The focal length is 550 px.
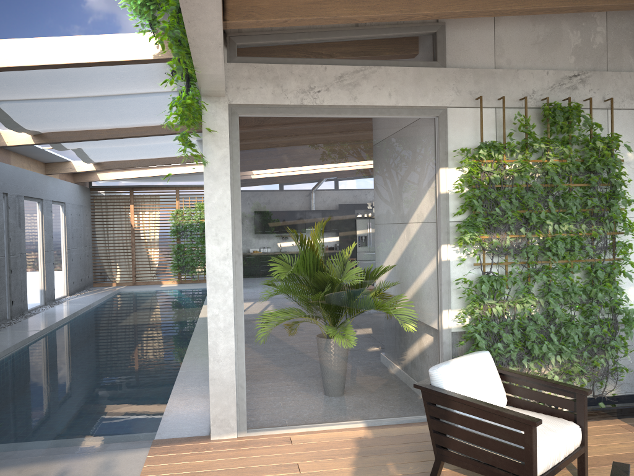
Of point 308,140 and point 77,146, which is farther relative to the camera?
point 77,146

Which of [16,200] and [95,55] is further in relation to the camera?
[16,200]

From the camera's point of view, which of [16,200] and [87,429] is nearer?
[87,429]

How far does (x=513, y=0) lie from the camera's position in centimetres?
416

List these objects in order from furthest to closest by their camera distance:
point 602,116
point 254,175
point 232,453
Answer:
point 602,116, point 254,175, point 232,453

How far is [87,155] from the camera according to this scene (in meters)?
12.2

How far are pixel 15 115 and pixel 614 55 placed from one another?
7616mm

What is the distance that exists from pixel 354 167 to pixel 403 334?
1.47 metres

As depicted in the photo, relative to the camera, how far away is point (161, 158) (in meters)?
13.7

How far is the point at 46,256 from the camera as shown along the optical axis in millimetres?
12843

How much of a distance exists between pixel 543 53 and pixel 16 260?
410 inches

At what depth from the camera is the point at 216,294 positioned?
4339mm

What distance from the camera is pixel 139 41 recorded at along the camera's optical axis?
546cm

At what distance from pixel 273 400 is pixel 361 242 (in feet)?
4.85

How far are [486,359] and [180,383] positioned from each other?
358 centimetres

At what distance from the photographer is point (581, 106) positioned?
15.4ft

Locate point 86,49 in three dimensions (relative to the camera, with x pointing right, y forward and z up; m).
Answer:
(-2.25, 5.38, 1.84)

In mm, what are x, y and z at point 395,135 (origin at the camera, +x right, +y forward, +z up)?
(662, 4601, 859)

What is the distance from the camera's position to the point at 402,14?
4032 mm

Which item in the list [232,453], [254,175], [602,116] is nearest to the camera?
[232,453]

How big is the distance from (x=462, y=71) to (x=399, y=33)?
0.62m

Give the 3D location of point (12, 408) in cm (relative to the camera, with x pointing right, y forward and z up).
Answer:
(-307, 553, -172)

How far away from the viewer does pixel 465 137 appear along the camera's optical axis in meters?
4.68
